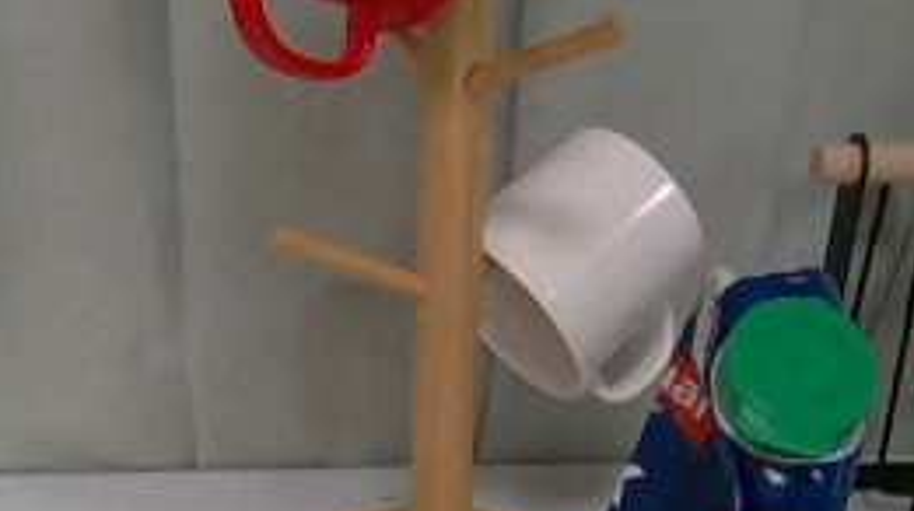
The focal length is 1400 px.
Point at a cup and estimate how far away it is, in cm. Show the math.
Pixel: (590, 239)
Edge pixels: (548, 390), (621, 138)
Span in pixels = √((621 - 548)² + (390 - 138)²) = 262 px
Physical span ≈ 8.8 cm
Distance from the camera = focal length × physical span / span in pixels = 1400 × 8.8 / 262 = 47.0 cm
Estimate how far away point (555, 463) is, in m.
0.631
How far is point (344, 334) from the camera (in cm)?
56.6
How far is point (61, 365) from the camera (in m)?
0.571
